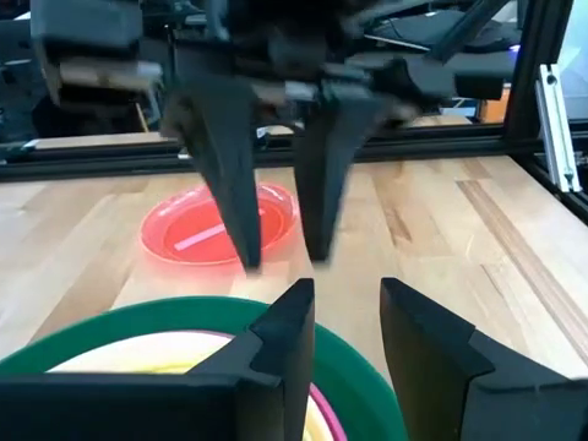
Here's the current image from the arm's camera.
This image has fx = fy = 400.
- Specify the displacement of the fingertips to the large dark green plate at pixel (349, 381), resolved along the gripper's left-right, up-down and forward-back axes. I need it in cm.
- 1.2 centimeters to the right / 9.9 centimeters down / 7.8 centimeters forward.
